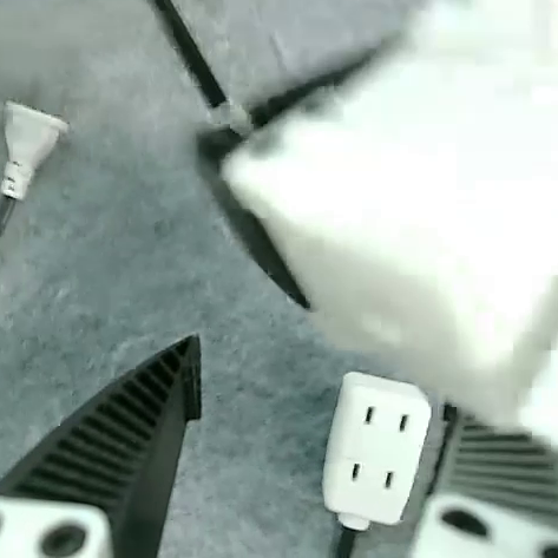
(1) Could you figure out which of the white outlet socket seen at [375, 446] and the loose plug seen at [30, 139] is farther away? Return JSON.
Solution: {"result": "loose plug"}
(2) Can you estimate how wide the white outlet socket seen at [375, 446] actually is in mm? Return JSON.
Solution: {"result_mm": 31}
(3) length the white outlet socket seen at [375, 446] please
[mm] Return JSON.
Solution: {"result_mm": 54}
